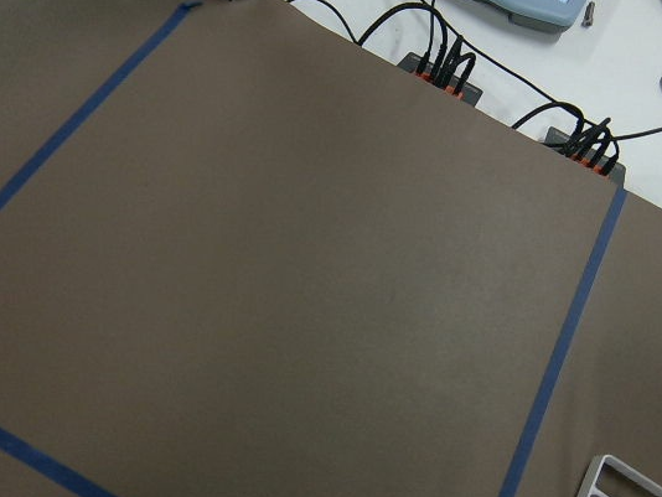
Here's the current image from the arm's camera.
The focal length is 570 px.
From the lens, pixel (464,192) is about 46.0 cm away.
Pixel (17,303) has a depth from the camera of 37.9 cm.
The scene depth at pixel (484,476) is 36.9 cm.
The depth of pixel (228,218) is 42.4 cm.
From the lens, pixel (319,419) is about 37.2 cm away.
The scene depth at pixel (510,41) is 68.0 cm.
